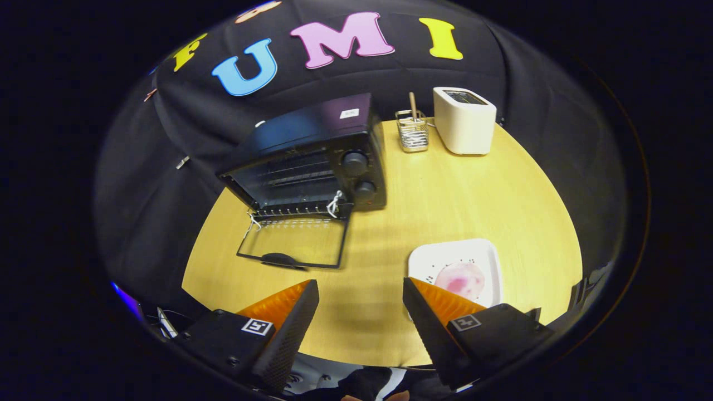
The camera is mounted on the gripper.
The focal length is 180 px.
[INFO] the surface at (x=363, y=303) distance from the white square plate at (x=474, y=253): 20.7 cm
[INFO] nearer item, the round pale wooden table at (x=457, y=189) vs the white square plate at (x=474, y=253): the white square plate
[INFO] depth reading for the surface at (x=401, y=220): 34.3 cm
[INFO] range the surface at (x=401, y=220) to the round pale wooden table at (x=457, y=189): 14.9 cm
